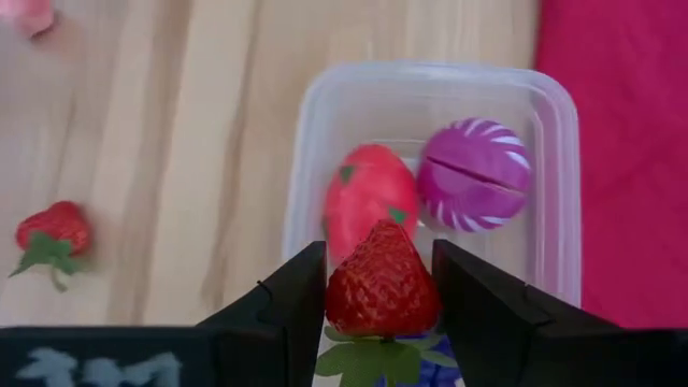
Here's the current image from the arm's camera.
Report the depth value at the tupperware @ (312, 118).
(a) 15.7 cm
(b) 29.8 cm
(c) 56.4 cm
(a) 15.7 cm
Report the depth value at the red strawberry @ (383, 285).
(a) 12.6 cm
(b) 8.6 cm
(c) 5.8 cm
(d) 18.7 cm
(b) 8.6 cm
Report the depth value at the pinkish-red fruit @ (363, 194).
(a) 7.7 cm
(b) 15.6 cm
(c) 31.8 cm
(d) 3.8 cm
(b) 15.6 cm
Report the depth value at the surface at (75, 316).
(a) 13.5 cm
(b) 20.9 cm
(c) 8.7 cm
(b) 20.9 cm
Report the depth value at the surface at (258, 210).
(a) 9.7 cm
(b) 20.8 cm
(b) 20.8 cm
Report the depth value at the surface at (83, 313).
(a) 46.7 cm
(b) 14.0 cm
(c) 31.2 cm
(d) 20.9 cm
(d) 20.9 cm
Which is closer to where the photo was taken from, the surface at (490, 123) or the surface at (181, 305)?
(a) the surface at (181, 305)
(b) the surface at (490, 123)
(b) the surface at (490, 123)
